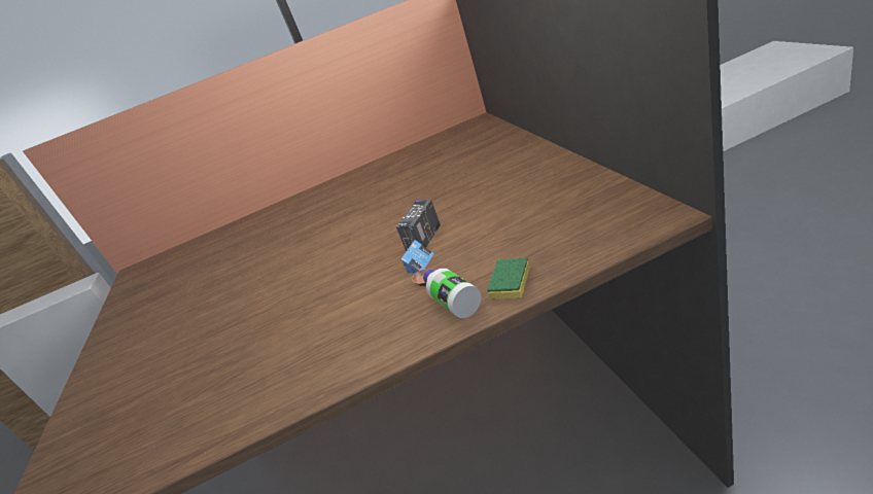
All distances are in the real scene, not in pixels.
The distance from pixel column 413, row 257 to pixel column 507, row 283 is 10.1 inches.
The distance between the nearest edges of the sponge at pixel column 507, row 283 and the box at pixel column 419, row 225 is 8.6 inches.
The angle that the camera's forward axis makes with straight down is 60 degrees.
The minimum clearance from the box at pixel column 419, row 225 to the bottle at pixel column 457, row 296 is 5.8 inches.
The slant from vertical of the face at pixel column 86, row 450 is 90 degrees.
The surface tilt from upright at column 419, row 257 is 43 degrees.
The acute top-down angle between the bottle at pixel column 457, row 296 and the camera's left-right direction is 58 degrees.
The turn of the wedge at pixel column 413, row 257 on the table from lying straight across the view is 66 degrees.
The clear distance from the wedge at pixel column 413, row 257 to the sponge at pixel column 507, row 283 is 7.0 inches.
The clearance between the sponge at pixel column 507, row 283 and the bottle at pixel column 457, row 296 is 0.7 inches.
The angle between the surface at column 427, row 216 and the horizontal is 89 degrees.
